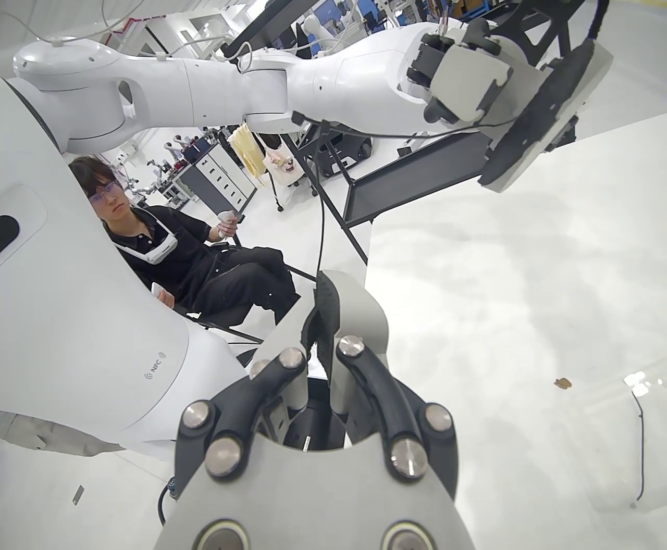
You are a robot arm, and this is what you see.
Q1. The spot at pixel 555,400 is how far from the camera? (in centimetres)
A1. 23.7 centimetres.

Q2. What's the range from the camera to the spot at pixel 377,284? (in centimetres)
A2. 44.6 centimetres.

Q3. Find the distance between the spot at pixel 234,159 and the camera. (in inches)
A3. 84.2 inches.

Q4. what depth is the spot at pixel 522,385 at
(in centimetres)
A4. 25.9 centimetres.

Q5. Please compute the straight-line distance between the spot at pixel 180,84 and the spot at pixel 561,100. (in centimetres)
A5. 41.7 centimetres.

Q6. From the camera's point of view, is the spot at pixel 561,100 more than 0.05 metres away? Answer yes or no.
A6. Yes.

